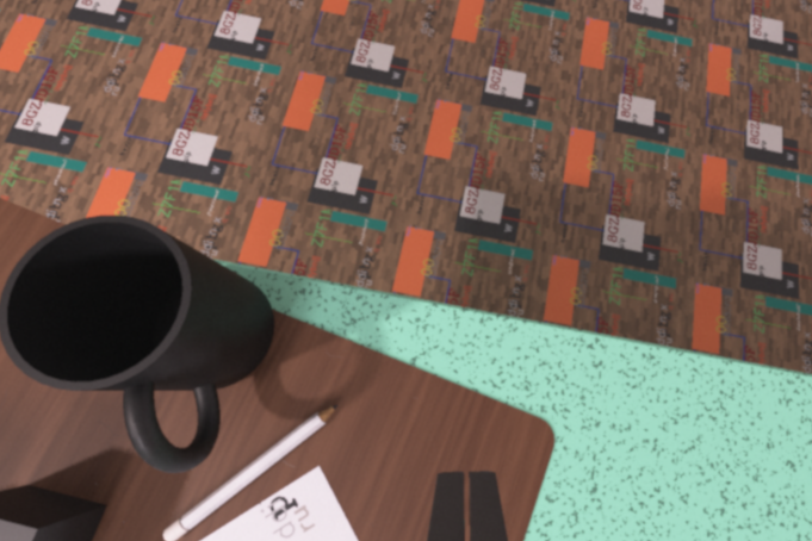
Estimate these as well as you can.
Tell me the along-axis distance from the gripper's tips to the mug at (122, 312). around 12.9 centimeters
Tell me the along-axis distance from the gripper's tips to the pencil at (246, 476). around 10.6 centimeters
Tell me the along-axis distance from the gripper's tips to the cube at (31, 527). around 6.8 centimeters
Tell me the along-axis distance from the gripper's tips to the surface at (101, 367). around 9.6 centimeters
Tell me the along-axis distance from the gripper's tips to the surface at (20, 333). around 7.5 centimeters
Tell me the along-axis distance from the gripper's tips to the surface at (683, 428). around 13.5 centimeters
